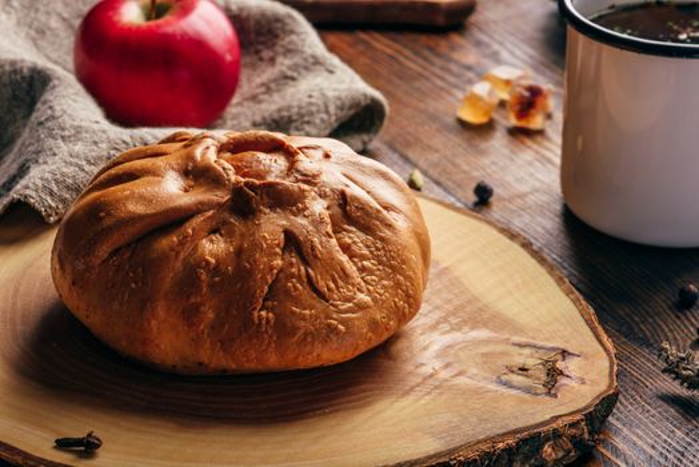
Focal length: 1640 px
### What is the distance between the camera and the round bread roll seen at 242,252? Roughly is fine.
Around 22 inches.

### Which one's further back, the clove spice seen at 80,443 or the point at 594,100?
The point at 594,100.

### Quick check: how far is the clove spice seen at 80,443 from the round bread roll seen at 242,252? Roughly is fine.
Around 3 inches.

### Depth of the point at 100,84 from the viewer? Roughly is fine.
Around 30 inches.

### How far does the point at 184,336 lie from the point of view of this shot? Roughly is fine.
Around 22 inches.

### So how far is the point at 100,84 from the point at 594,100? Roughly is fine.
Around 9 inches.

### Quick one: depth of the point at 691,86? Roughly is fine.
Around 25 inches.

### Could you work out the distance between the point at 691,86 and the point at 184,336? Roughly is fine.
Around 9 inches.

